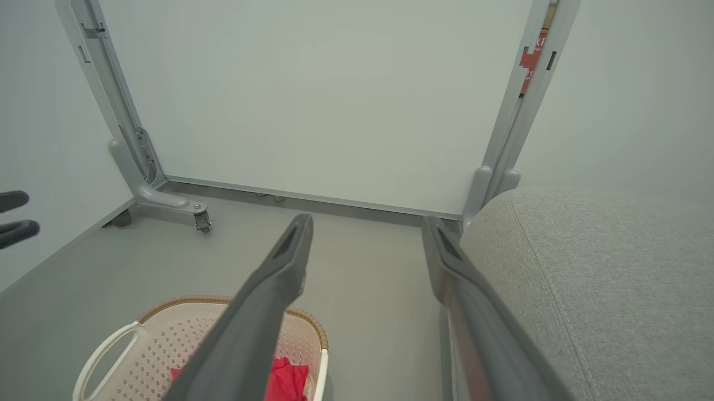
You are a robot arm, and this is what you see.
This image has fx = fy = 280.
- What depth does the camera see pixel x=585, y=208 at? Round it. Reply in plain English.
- The image puts pixel x=585, y=208 at a depth of 0.34 m.
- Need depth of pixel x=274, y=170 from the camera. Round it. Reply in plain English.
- Pixel x=274, y=170 appears at a camera distance of 0.79 m.
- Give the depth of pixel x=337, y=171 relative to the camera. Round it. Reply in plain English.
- The image puts pixel x=337, y=171 at a depth of 0.75 m.
